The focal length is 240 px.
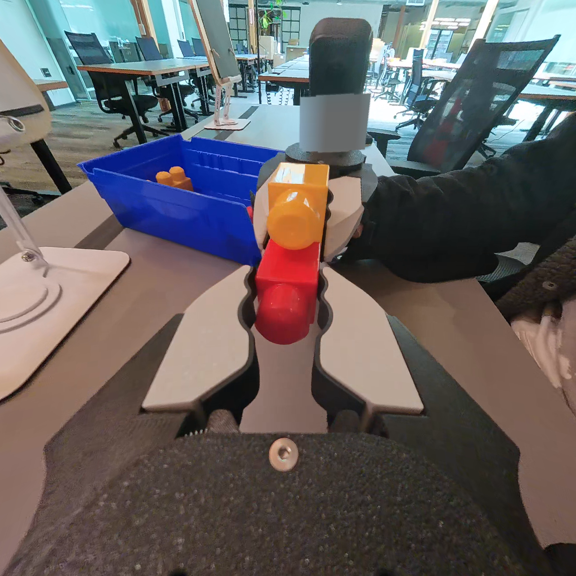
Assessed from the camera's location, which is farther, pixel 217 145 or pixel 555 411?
pixel 217 145

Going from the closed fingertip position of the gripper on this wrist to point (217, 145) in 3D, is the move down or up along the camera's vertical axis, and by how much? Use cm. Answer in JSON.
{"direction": "up", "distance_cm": 26.6}

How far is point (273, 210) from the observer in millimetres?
118

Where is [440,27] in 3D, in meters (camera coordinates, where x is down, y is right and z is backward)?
(-5.226, 3.060, -4.847)

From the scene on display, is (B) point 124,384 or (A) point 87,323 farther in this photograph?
(A) point 87,323

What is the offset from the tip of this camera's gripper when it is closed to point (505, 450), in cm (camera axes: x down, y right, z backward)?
(13.7, 17.2, -4.7)

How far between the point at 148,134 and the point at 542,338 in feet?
14.610

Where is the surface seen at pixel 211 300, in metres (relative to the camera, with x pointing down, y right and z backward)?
(0.005, -0.031, -0.098)

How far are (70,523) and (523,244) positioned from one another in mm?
706

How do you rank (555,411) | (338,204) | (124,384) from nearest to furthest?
(124,384) → (338,204) → (555,411)

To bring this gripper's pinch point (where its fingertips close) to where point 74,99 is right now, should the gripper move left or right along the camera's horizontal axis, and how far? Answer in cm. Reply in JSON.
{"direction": "left", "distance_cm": 419.1}

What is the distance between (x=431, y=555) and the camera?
0.124 feet

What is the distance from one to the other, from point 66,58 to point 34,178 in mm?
4095

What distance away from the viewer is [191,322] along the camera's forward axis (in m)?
0.088

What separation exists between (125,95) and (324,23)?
3486 millimetres

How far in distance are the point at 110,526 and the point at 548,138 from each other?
0.484 m

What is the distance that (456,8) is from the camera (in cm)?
488.9

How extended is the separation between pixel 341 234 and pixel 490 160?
1.052 feet

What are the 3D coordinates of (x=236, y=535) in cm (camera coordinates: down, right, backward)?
(4.0, -0.8, -3.9)

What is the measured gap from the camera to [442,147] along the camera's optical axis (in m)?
0.981

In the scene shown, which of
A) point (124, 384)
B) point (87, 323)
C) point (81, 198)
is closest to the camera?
point (124, 384)

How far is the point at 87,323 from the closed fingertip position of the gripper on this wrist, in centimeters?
26.9

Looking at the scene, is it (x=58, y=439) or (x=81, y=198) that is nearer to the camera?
(x=58, y=439)

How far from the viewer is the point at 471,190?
309 mm

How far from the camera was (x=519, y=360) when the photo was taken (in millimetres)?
259

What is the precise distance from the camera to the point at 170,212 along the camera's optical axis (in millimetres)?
337

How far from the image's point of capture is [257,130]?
3.290ft
